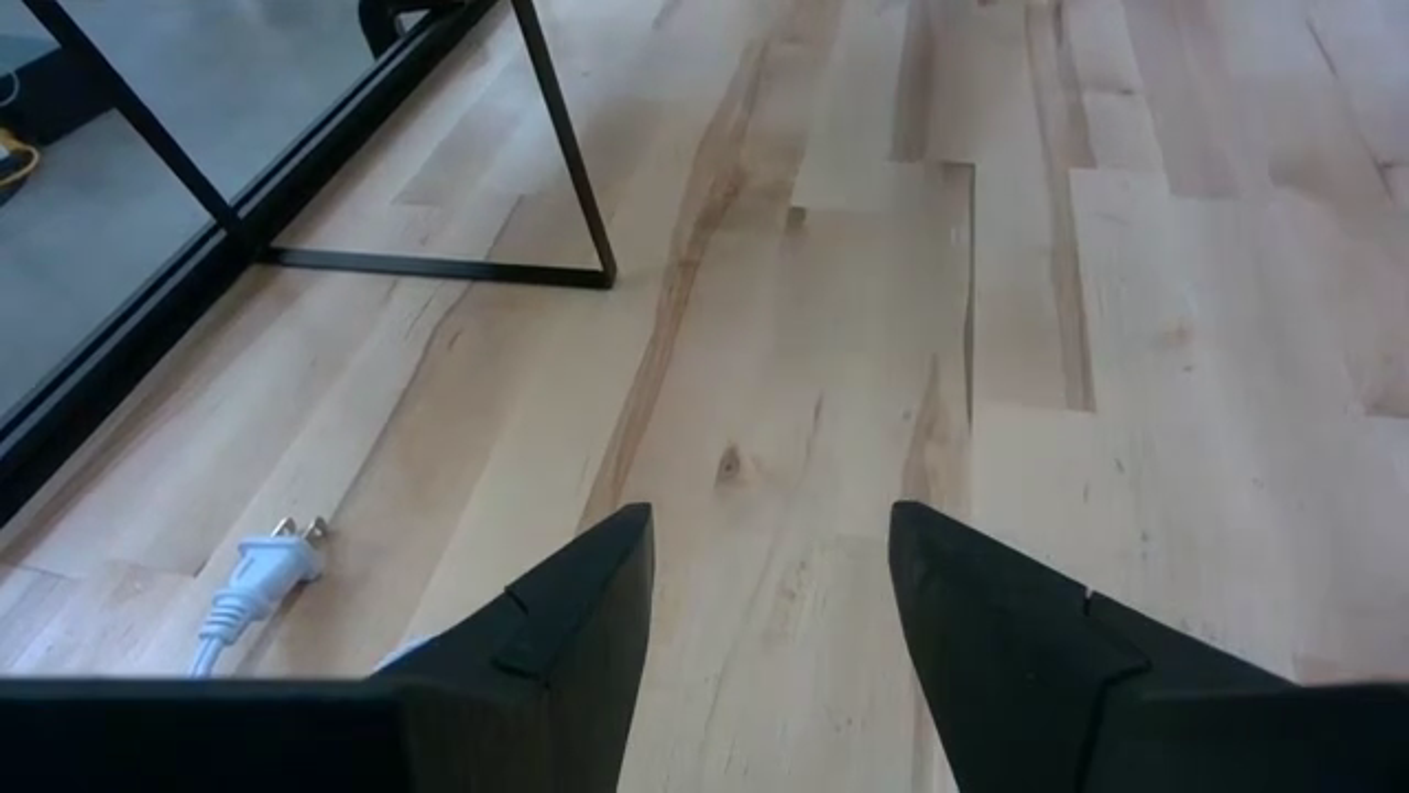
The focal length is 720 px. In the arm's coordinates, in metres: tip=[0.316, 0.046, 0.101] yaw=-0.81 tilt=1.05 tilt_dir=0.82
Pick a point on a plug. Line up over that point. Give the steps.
Plug: at (260, 565)
Going straight down, the gripper lands at: (794, 737)
Offset right in the picture ~ -0.170 m
Offset up in the picture ~ 0.052 m
Picture right, in the arm's axes = (cos(yaw), sin(yaw)) = (cos(-0.81), sin(-0.81)) = (0.689, -0.724)
Picture up, in the arm's axes = (-sin(yaw), cos(yaw)) = (0.724, 0.689)
Move = offset right * picture right + offset up * picture up = -0.170 * (0.689, -0.724) + 0.052 * (0.724, 0.689) = (-0.079, 0.159) m
Target = tip + move = (0.316, 0.046) + (-0.079, 0.159) = (0.237, 0.205) m
Distance to move = sqrt((-0.079)**2 + 0.159**2) = 0.178 m
Lined up before moving (within 0.02 m)? 0.178 >= 0.02, so no
